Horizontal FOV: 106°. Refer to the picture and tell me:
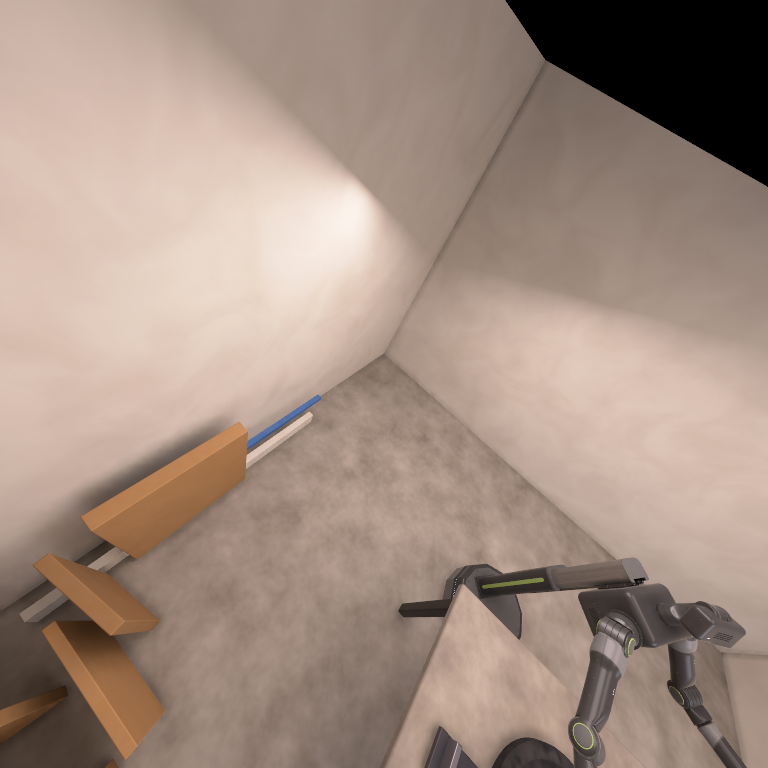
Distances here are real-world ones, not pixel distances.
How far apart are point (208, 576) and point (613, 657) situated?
204.5cm

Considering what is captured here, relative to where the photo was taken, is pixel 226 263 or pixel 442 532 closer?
pixel 226 263

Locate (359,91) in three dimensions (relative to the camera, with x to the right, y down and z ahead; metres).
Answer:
(-0.081, -0.968, 0.953)

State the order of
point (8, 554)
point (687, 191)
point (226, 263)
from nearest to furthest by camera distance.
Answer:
point (226, 263) → point (8, 554) → point (687, 191)

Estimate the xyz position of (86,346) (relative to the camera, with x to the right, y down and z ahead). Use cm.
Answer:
(-88.4, -11.1, 85.5)

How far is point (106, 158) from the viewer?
620 millimetres

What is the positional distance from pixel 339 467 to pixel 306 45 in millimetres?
2359

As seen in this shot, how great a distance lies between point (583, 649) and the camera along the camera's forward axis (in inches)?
91.49

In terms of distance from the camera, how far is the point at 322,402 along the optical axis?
280.4cm

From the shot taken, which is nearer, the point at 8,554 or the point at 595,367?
the point at 8,554

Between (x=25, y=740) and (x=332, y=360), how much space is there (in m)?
2.37

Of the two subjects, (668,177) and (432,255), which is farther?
(432,255)

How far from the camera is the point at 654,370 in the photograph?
2080 mm

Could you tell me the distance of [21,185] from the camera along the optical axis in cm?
55.9

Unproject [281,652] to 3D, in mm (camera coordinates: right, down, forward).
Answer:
(-596, 1561, 1673)

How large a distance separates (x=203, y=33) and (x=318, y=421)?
2.34m

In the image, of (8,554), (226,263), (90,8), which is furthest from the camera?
(8,554)

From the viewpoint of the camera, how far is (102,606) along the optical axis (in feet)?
3.51

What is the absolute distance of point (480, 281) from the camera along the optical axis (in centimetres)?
249.7

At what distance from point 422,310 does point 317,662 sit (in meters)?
2.83

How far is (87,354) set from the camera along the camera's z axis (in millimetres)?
873

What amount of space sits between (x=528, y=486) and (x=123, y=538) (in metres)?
3.36

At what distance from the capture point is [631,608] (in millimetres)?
1180
